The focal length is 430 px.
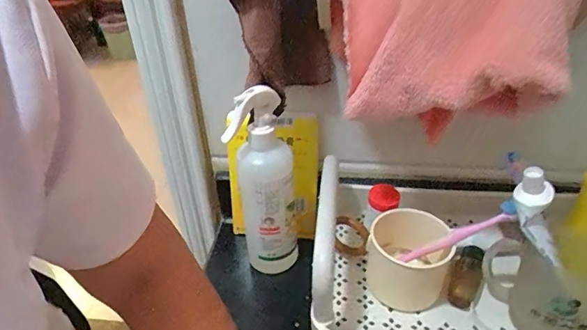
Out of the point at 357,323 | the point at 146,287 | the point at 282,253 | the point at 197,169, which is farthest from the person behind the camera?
the point at 197,169

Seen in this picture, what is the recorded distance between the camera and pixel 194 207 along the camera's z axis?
66.7 centimetres

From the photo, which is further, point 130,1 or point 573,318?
point 130,1

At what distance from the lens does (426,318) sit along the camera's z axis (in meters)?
0.461

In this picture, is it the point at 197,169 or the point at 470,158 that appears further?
the point at 197,169

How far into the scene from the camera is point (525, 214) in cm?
38.0

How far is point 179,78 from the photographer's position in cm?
54.1

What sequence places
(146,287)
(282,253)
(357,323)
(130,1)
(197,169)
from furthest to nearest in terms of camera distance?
1. (197,169)
2. (282,253)
3. (130,1)
4. (357,323)
5. (146,287)

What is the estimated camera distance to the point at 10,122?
0.194 metres

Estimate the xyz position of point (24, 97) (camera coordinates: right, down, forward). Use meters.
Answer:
(-0.121, -0.031, 0.196)

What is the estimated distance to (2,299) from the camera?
194 mm

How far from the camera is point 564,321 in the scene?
1.304 feet

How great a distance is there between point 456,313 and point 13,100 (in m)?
0.443

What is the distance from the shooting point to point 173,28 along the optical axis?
50.7 cm

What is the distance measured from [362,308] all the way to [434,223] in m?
0.120

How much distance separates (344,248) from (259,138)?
171 millimetres

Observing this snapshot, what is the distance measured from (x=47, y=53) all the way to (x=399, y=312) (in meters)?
0.406

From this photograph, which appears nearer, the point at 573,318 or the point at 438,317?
the point at 573,318

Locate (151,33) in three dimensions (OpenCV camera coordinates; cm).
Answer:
(-16.8, -15.5, 51.4)

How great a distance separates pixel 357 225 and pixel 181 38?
0.300 metres

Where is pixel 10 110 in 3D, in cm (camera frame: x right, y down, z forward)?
(-12.6, -2.4, 19.4)

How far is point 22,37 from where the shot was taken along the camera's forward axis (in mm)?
193

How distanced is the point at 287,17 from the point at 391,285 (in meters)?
0.320
